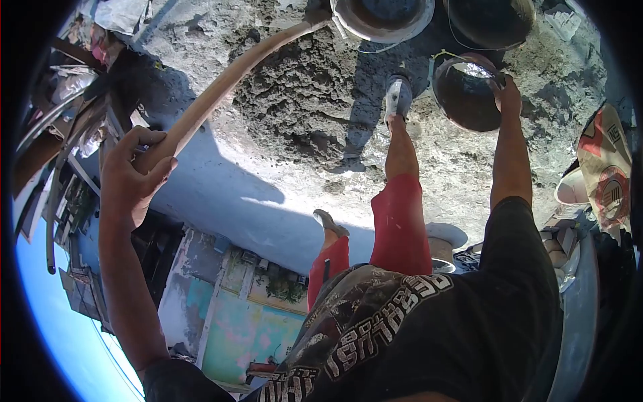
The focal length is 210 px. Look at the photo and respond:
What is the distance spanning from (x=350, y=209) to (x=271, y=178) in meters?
0.69

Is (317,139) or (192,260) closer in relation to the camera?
(317,139)

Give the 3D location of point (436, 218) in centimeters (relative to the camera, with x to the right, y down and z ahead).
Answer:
(86.3, 15.3, 151.5)

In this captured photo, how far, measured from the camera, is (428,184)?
121.0 cm

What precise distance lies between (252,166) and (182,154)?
2.656ft

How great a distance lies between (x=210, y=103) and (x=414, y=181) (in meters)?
0.58

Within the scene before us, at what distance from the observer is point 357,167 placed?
1.25m

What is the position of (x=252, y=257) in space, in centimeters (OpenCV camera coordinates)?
(-171.5, 129.7, 425.4)

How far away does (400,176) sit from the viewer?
2.069 ft

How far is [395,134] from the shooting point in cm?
74.8

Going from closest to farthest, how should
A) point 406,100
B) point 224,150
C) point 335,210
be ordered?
point 406,100 → point 224,150 → point 335,210

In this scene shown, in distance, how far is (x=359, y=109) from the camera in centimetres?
89.3

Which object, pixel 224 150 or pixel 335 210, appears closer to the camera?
pixel 224 150

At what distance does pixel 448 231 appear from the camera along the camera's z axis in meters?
1.59

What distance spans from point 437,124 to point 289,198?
1336 millimetres

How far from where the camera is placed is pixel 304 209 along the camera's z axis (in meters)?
1.88

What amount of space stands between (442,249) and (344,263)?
1287 millimetres

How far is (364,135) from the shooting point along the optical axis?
985 millimetres

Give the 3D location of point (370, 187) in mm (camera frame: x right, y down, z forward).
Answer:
(280, -81, 1403)

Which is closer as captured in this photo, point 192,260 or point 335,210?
point 335,210

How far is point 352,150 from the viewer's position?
3.658 feet

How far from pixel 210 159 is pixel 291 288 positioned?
365.3 centimetres

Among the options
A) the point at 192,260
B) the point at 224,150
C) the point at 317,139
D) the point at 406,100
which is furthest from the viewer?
the point at 192,260
